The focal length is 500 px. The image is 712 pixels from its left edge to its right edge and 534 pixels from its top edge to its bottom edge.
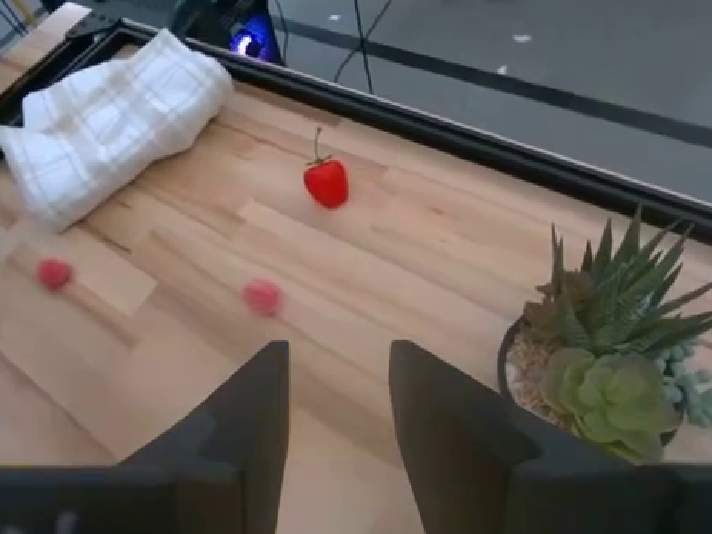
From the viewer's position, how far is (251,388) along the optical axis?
7.7 centimetres

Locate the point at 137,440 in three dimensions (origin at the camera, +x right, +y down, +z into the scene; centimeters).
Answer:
(-17.3, 13.8, 37.5)

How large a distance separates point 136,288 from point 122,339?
2.01 inches

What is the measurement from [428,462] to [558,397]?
24.0 cm

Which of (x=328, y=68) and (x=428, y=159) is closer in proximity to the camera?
(x=428, y=159)

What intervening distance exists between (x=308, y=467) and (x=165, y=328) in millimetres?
174

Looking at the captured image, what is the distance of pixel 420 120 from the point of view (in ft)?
1.644

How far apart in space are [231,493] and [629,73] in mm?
1973

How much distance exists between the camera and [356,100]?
1.718 feet

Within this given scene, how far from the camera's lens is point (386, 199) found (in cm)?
47.0

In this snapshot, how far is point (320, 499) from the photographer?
1.129 feet

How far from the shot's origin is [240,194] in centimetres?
49.2

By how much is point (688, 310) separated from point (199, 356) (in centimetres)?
37.6

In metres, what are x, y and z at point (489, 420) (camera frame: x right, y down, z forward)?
(0.018, 0.021, 0.071)

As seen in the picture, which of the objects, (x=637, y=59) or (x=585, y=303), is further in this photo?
(x=637, y=59)

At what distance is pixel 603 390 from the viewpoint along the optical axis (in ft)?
0.953

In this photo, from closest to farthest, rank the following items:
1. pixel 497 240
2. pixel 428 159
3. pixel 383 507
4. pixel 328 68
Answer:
1. pixel 383 507
2. pixel 497 240
3. pixel 428 159
4. pixel 328 68

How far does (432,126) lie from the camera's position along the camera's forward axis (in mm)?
496

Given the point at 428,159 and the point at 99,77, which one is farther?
the point at 99,77

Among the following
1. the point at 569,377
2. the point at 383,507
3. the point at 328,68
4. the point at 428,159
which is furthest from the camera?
the point at 328,68

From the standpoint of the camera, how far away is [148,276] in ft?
1.487

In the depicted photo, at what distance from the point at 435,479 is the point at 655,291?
0.263 metres

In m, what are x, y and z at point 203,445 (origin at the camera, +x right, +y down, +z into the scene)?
(-0.019, 0.022, 0.059)
